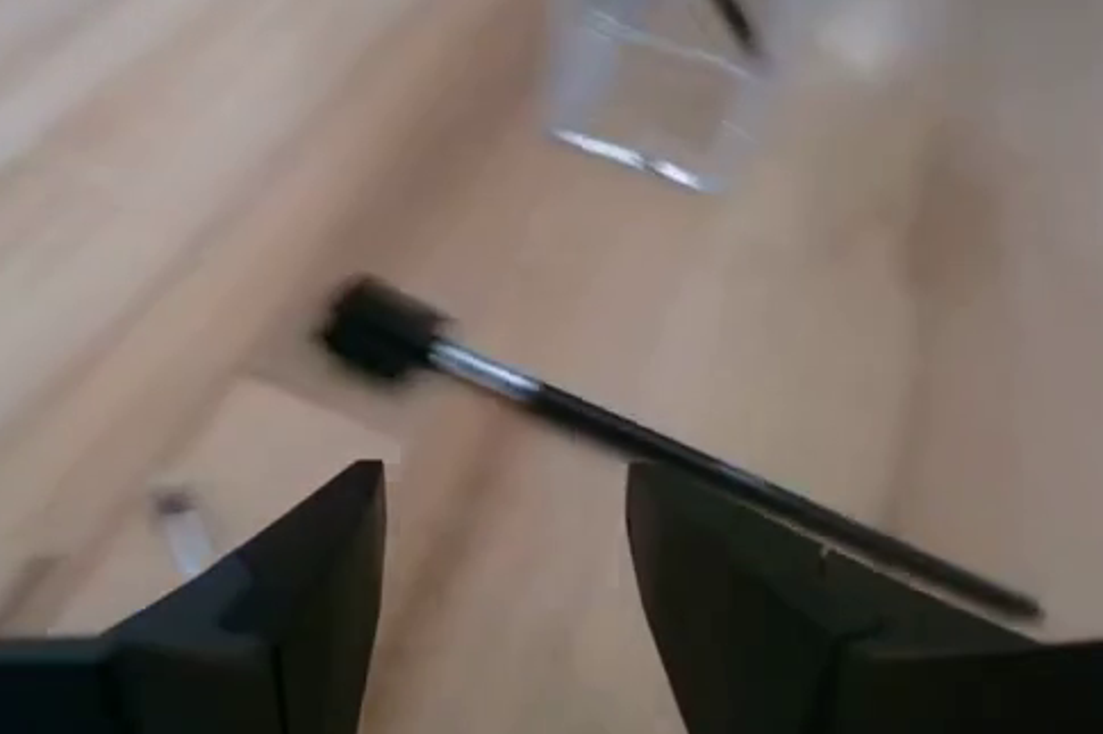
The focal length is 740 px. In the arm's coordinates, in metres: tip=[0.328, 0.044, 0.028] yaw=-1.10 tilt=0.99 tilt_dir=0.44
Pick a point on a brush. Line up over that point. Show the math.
Brush: pixel (622, 428)
Spot straight below the gripper: (487, 588)
Offset right in the image ≈ 0.030 m
Offset up in the image ≈ 0.034 m
Image right, in the arm's axes = (cos(yaw), sin(yaw)) = (cos(-1.10), sin(-1.10)) = (0.454, -0.891)
Image up, in the arm's axes = (-sin(yaw), cos(yaw)) = (0.891, 0.454)
Move = offset right × image right + offset up × image up = 0.030 × (0.454, -0.891) + 0.034 × (0.891, 0.454) = (0.044, -0.011) m
Target = tip + move = (0.328, 0.044) + (0.044, -0.011) = (0.372, 0.033) m
Length of the move = √(0.044² + (-0.011)²) = 0.045 m
Lined up to begin with (within 0.02 m)? 0.045 ≥ 0.02, so no
